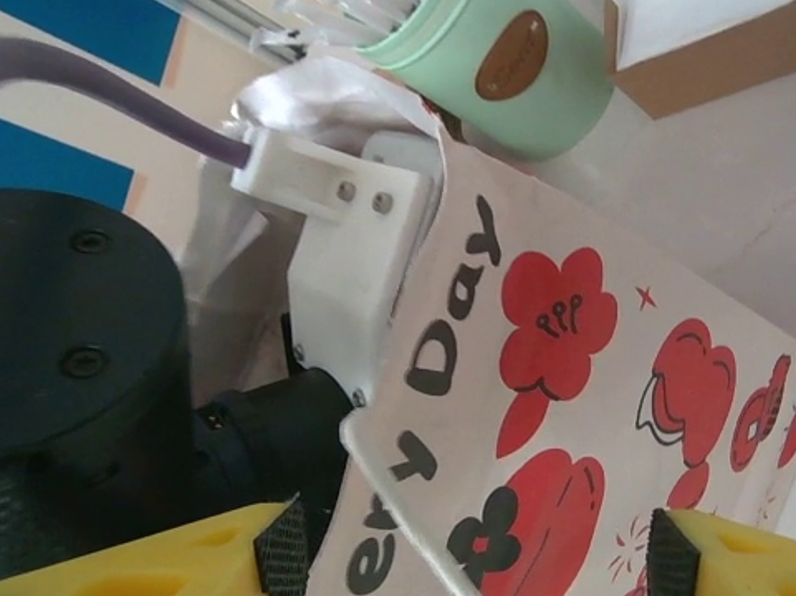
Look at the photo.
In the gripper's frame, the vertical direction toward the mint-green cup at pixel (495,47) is up.
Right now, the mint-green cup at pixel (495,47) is 0.340 meters from the gripper tips.
